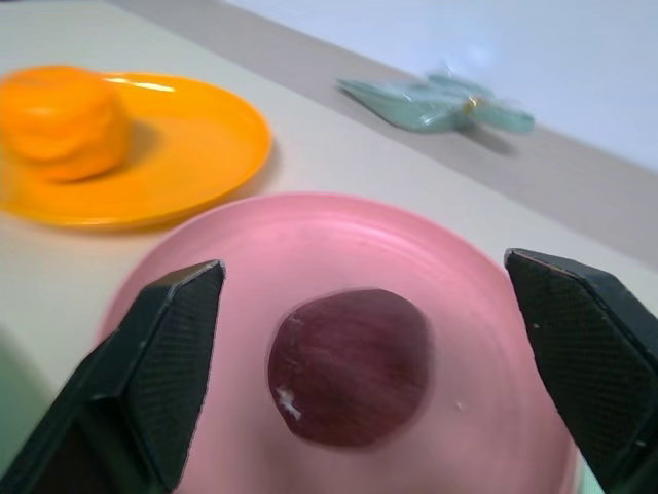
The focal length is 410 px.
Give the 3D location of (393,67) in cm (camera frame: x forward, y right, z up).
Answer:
(53.6, 9.2, 23.8)

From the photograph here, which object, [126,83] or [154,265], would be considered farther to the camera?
[126,83]

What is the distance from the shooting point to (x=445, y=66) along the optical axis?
0.49m

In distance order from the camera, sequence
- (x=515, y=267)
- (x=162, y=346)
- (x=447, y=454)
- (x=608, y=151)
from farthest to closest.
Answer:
1. (x=608, y=151)
2. (x=447, y=454)
3. (x=515, y=267)
4. (x=162, y=346)

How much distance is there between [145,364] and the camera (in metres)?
0.06

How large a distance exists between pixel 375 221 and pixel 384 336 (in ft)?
0.29

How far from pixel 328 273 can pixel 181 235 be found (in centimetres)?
8.0

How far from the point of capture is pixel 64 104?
0.753 ft

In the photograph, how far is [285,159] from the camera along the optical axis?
0.33m

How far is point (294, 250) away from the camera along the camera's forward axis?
0.759ft

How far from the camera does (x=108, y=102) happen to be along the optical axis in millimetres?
248

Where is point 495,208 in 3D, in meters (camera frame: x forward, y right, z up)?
(0.315, 0.134, 0.030)

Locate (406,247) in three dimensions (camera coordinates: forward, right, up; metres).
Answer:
(0.241, 0.049, -0.001)

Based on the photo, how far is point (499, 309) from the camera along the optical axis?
0.21 metres

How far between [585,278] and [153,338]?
77 millimetres

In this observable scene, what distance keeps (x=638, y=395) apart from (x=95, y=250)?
233 mm

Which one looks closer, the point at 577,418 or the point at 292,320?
the point at 577,418

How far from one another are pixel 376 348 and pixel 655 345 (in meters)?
0.12

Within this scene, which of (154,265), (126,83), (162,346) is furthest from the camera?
(126,83)

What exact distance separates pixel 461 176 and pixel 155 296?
1.062 feet

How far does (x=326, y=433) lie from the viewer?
0.15 meters

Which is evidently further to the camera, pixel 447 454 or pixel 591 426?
pixel 447 454

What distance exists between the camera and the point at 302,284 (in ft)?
0.70
